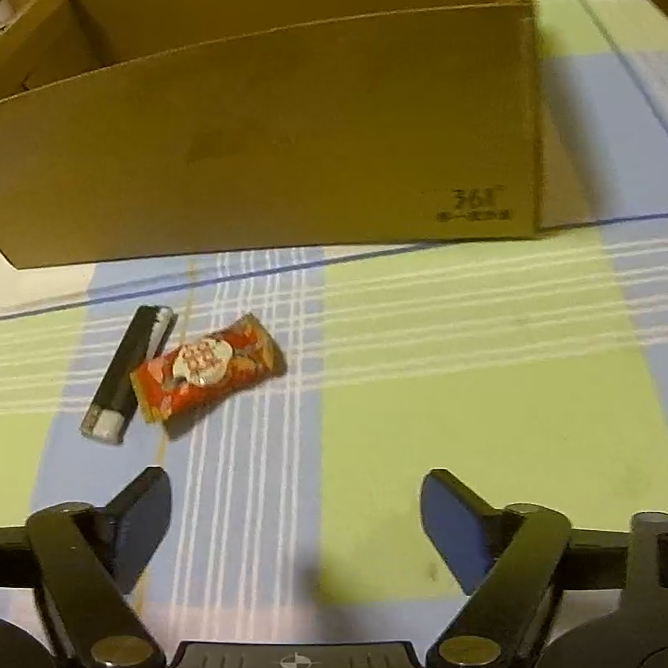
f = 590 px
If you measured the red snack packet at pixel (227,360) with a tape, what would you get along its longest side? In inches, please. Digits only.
2.8
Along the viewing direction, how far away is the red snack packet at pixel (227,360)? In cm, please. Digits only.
27.2
